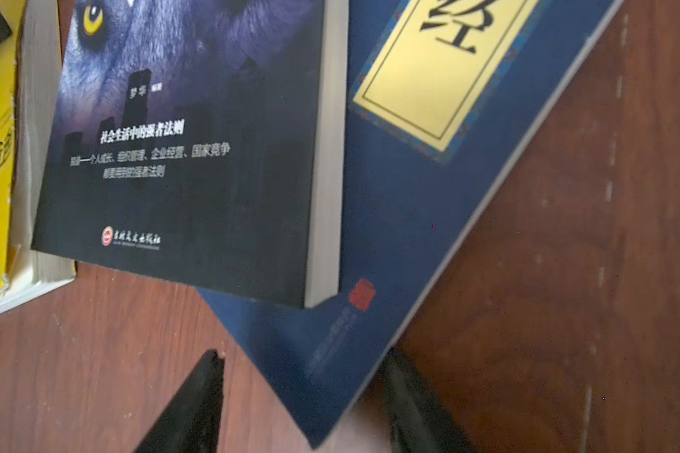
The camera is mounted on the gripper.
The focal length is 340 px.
Which way does the dark book at (191, 187) slide in the picture if it's pulled away from the blue book at (431, 151), right or left? left
Going to the dark book at (191, 187) after the blue book at (431, 151), would the gripper head right or left? left
